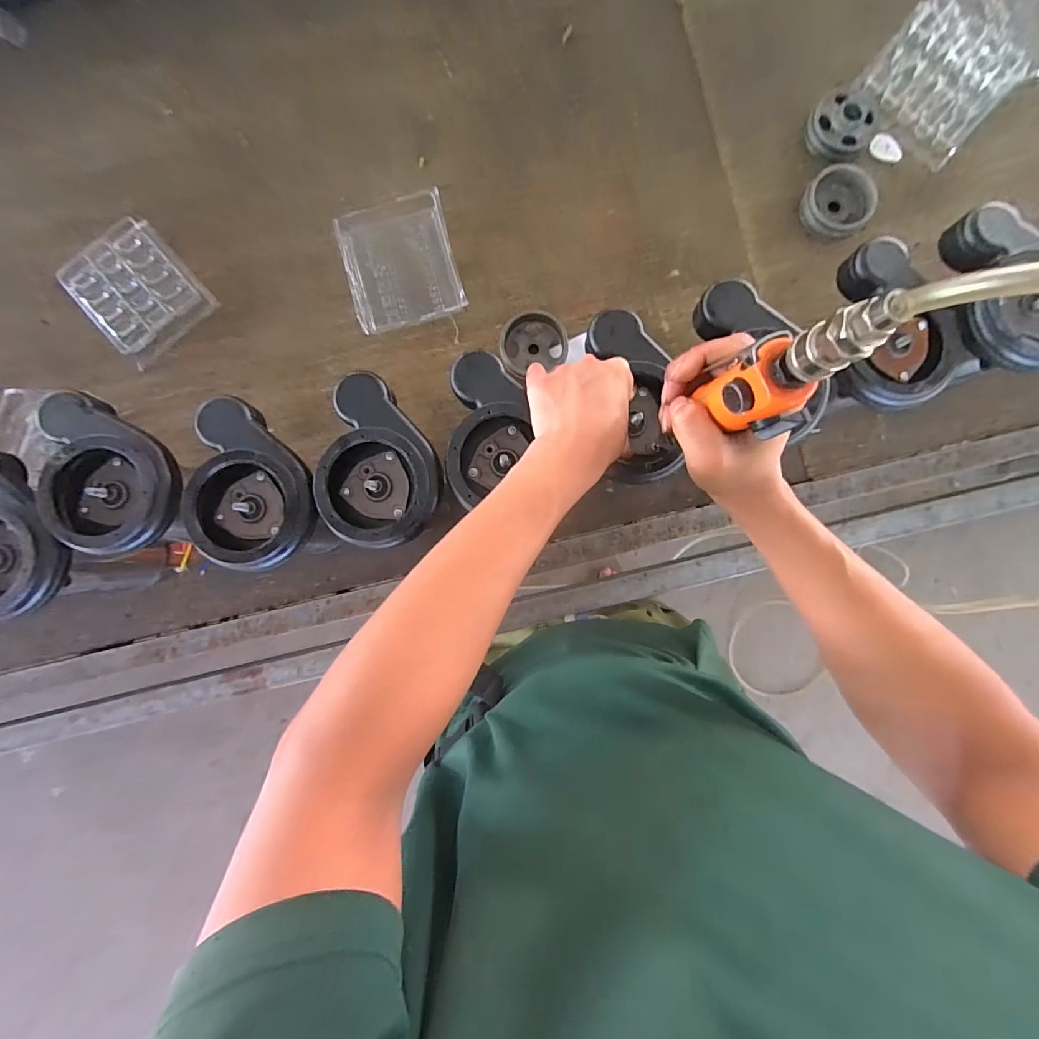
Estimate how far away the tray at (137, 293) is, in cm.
60.9
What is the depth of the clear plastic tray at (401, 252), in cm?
60.8
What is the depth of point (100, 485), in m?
0.422
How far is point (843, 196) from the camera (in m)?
0.586
